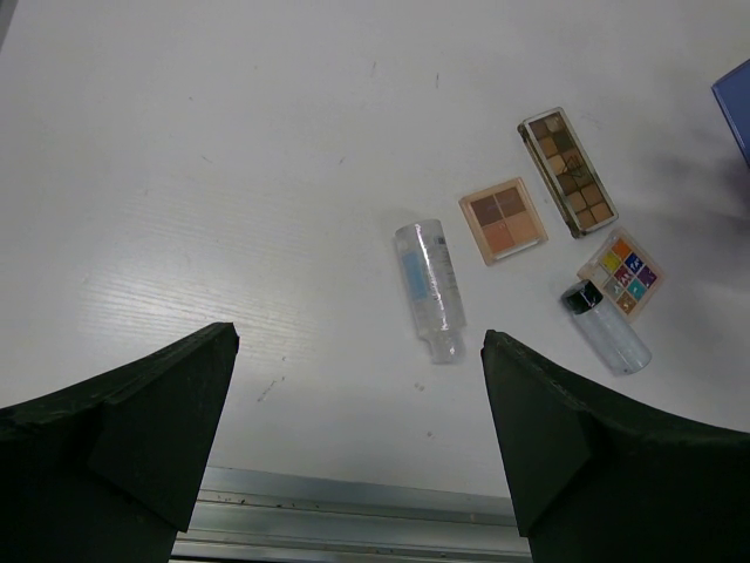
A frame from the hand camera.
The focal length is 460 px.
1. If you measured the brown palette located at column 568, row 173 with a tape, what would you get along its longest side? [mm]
Approximately 129 millimetres.
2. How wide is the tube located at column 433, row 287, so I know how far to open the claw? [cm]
Around 4.1 centimetres, I'd say.
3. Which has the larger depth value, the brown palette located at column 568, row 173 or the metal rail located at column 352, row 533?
The brown palette is the more distant one.
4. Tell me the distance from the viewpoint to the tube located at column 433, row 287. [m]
0.379 metres, roughly.
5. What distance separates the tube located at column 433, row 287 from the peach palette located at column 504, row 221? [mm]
I'd say 112 millimetres.
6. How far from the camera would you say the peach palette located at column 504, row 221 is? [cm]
Depth: 43.4 centimetres.
